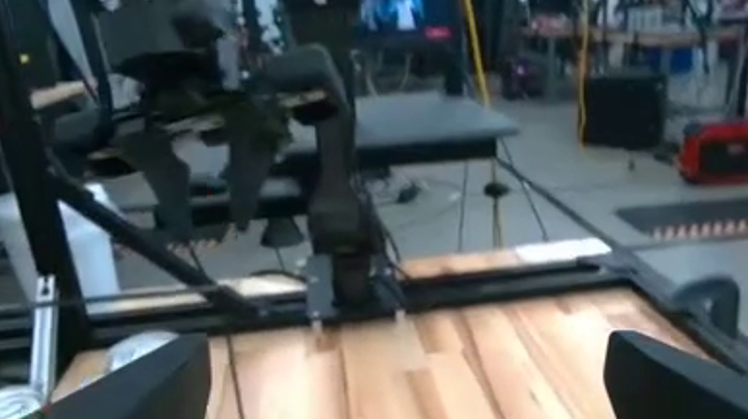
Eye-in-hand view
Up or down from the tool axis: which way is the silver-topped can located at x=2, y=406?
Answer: Go down.
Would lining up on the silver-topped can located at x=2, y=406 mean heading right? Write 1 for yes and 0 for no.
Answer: 0
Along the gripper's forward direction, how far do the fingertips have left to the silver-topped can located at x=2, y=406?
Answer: The silver-topped can located at x=2, y=406 is 232 mm ahead.
